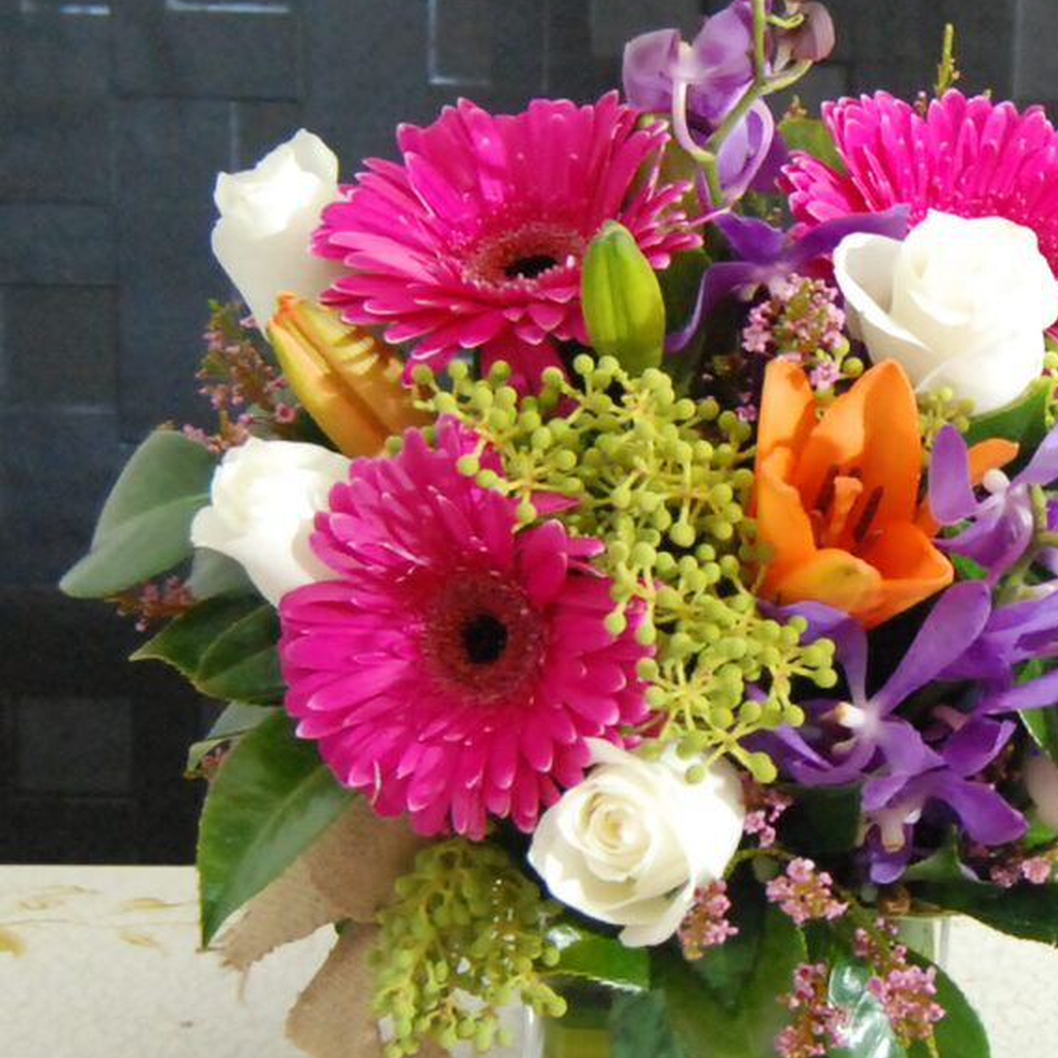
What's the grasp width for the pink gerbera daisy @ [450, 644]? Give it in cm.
around 9.1 cm
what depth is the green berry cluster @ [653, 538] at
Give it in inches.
around 23.1 in
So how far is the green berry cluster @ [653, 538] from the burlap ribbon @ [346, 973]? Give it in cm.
around 17.2 cm
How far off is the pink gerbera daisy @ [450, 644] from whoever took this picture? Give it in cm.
around 60.0 cm
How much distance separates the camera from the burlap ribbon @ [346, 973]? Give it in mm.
around 685 mm
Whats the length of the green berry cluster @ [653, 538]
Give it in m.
around 0.106 m
